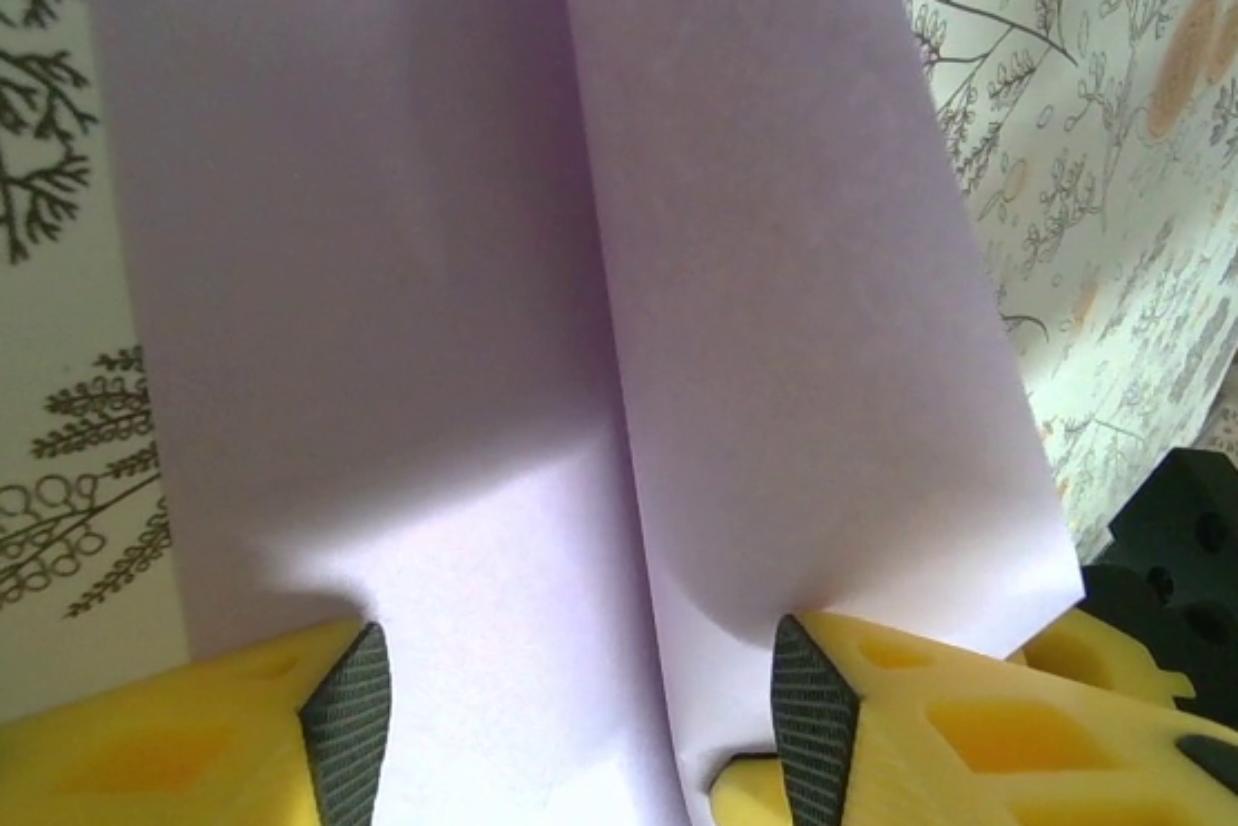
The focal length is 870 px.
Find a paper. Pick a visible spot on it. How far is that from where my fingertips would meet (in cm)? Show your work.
Where the fingertips would meet: pixel (576, 652), depth ≈ 9.4 cm
Paper: pixel (836, 455), depth ≈ 8.9 cm
Ahead = object depth - fingertip depth = 8.9 - 9.4 = -0.5 cm
Right of the fingertips ≈ 2.7 cm
Down from the fingertips ≈ -2.2 cm
Distance = √(ahead² + right² + down²) = √((-0.5)² + 2.7² + (-2.2)²) = 3.5 cm
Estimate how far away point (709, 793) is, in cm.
13.7
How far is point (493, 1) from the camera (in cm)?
7.5
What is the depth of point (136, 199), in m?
0.061
